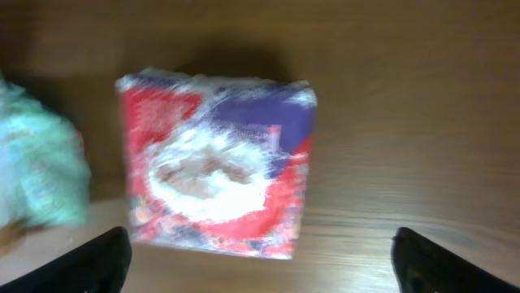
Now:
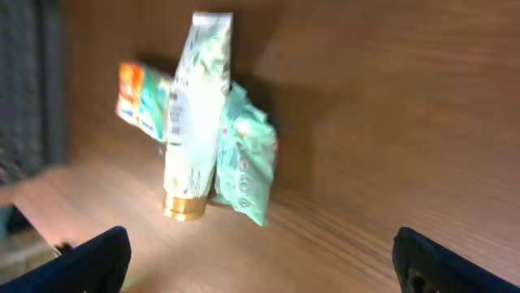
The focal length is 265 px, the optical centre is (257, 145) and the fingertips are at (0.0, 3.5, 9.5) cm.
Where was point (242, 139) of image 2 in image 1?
[20, 141]
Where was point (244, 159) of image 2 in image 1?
[41, 160]
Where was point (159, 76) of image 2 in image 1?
out of view
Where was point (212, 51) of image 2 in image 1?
out of view
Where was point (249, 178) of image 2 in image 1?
[53, 177]
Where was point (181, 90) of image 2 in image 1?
out of view
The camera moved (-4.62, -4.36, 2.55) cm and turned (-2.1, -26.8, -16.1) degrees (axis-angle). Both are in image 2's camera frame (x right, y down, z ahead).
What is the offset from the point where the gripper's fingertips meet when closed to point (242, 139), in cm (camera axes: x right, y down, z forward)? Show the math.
Match in image 1: (20, 141)
Lens distortion: small
Without the rotation = (20, 141) rotated by (2.1, 26.8, 16.1) degrees = (193, 97)
Shift in x = 193 − 242 = -49 px
Pixels from centre = 193 − 257 = -64 px
Depth = (focal length × move right − pixels from centre × move ahead) / shift = (265 × (-4.62) − (-64) × 2.55) / (-49) = (-1224.3 − (-163.2)) / (-49) = -1061.1 / (-49) = 21.7 cm
Right of the camera = (x − centre x) × depth / focal length = (242 − 257) × 21.7 / 265 = -1.2 cm
Down from the camera = (y − centre y) × depth / focal length = (139 − 145) × 21.7 / 265 = -0.5 cm
From the fingertips = (right, down, depth) − fingertips = (-1.2, -0.5, 21.7) − (0.0, 3.5, 9.5) = (-1.2, -4.0, 12.2) cm
Would the fingertips close on that exact spot? no
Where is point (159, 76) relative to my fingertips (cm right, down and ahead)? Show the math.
Match in image 1: out of view, so can't triangulate
Estimated depth ≈ 29.9 cm
Right of the camera = (x − centre x) × depth / focal length = (159 − 257) × 29.9 / 265 = -11.1 cm
Down from the camera = (y − centre y) × depth / focal length = (76 − 145) × 29.9 / 265 = -7.8 cm
From the fingertips = (right, down, depth) − fingertips = (-11.1, -7.8, 29.9) − (0.0, 3.5, 9.5) = (-11.1, -11.3, 20.4) cm
Would the fingertips close on that exact spot? no
